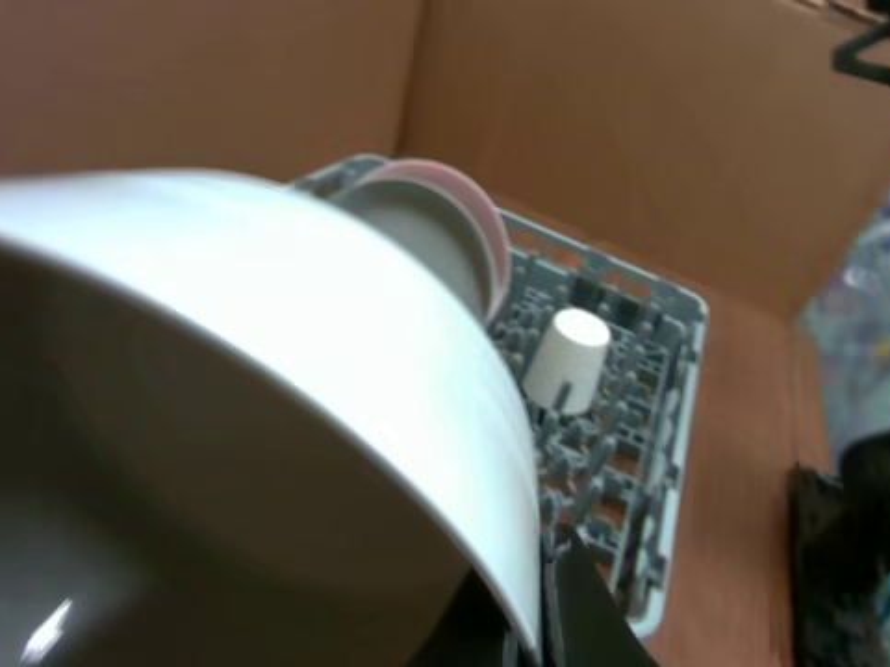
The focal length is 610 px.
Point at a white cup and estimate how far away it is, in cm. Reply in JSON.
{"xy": [575, 341], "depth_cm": 56.3}
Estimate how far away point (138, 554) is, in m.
0.122
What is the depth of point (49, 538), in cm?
11.3
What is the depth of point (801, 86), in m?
0.861
